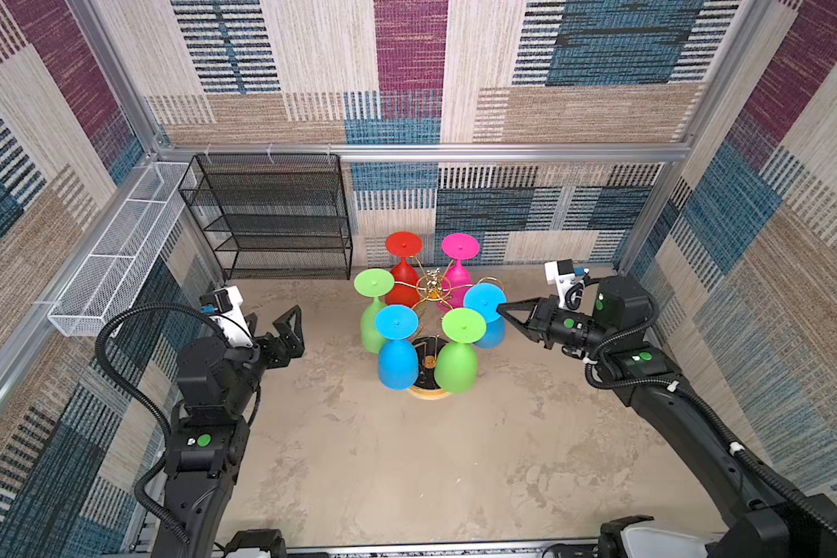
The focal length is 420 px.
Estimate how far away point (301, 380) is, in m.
1.005
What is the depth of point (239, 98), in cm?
87.3
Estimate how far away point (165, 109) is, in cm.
88.7
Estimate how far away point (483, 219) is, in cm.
114.3
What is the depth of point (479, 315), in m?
0.729
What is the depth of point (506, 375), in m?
1.011
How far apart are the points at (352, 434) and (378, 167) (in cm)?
62.8
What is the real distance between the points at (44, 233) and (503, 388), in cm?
91.5
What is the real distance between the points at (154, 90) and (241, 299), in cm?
56.8
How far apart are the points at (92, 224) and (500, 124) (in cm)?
83.7
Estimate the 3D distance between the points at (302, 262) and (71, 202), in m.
0.587
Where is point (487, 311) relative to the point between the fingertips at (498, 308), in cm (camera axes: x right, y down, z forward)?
-2.1, 0.5, -0.3
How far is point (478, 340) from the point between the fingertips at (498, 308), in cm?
8.3
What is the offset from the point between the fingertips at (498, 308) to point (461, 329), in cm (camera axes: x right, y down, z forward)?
-7.0, 3.6, -3.0
